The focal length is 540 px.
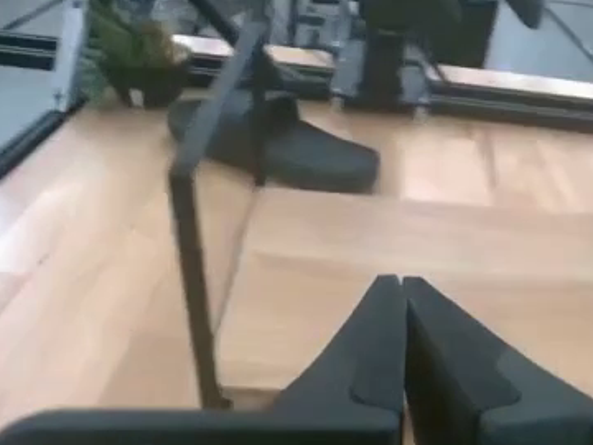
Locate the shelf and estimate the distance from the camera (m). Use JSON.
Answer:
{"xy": [486, 243], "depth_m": 0.400}

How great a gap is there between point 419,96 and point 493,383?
64.0 centimetres

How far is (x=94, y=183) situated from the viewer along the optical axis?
516 millimetres

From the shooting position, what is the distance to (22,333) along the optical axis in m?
0.369

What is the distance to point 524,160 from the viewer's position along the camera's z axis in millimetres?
587

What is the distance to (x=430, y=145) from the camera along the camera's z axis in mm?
605

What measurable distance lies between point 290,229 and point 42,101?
1.335ft

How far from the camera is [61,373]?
343mm

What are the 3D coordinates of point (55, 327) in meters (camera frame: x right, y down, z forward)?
(-0.161, 0.070, 0.373)

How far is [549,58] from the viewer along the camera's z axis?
3253mm

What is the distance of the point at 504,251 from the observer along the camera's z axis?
39.3cm

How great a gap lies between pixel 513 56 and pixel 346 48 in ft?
9.650

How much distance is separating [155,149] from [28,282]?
209 mm

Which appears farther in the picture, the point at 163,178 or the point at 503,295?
the point at 163,178

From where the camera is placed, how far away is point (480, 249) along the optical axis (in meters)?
0.394

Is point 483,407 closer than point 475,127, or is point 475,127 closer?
point 483,407

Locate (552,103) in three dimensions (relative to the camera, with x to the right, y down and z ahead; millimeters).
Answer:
(347, -162, 684)

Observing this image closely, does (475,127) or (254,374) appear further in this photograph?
(475,127)
